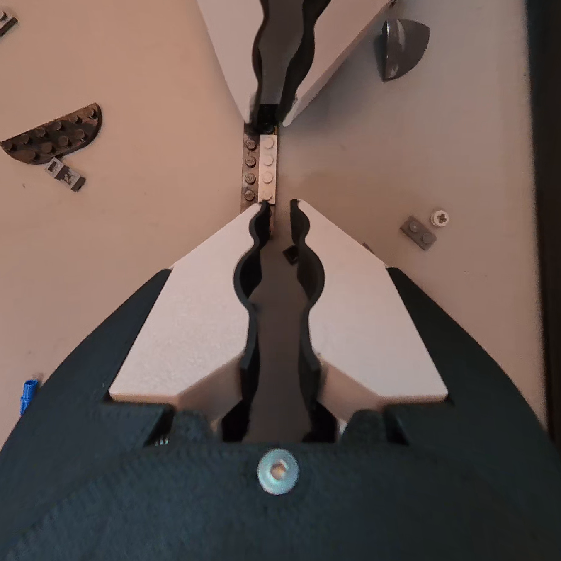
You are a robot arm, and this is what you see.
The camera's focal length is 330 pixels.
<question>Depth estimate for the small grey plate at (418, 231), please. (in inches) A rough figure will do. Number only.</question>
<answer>6</answer>
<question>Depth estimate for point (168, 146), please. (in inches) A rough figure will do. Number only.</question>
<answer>6</answer>
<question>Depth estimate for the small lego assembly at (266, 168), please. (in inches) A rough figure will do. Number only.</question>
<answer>6</answer>
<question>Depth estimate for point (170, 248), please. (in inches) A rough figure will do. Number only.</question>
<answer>6</answer>
